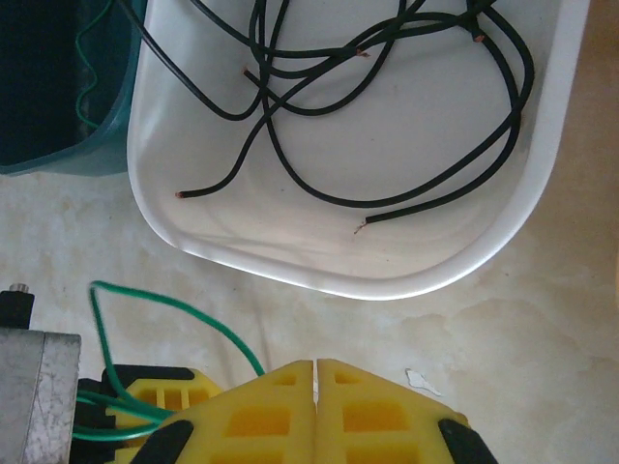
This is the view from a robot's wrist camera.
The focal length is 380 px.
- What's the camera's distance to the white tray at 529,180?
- 92 mm
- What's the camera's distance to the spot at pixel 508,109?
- 151 mm
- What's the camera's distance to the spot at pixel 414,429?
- 61 mm
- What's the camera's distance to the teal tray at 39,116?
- 271 mm
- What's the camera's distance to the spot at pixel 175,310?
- 241 mm
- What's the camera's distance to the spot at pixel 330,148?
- 190 mm
